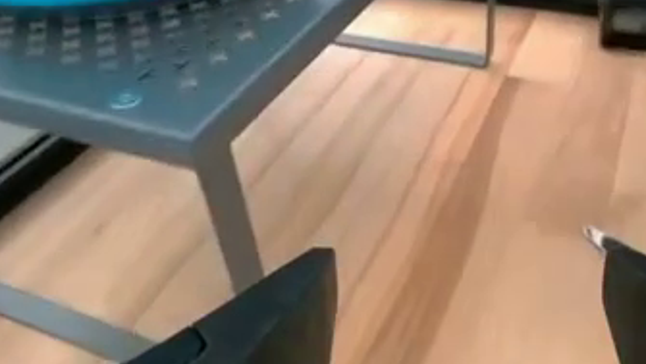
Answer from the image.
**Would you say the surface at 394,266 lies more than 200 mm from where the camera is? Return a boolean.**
true

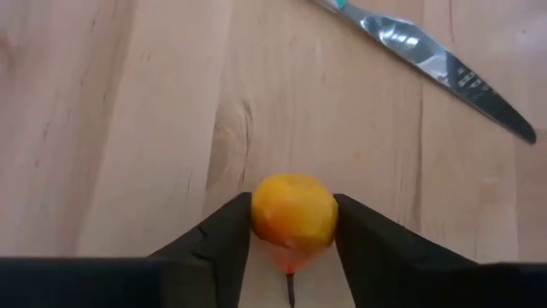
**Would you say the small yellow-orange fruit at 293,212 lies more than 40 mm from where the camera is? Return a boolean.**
true

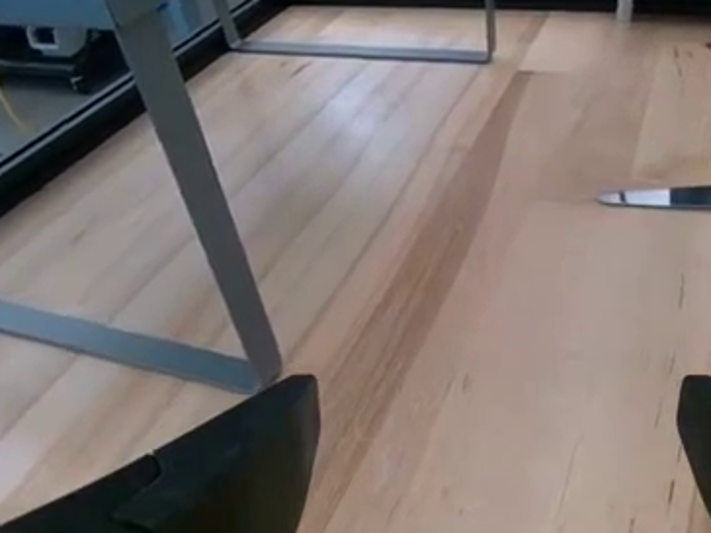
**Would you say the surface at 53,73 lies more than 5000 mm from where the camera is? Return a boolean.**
false

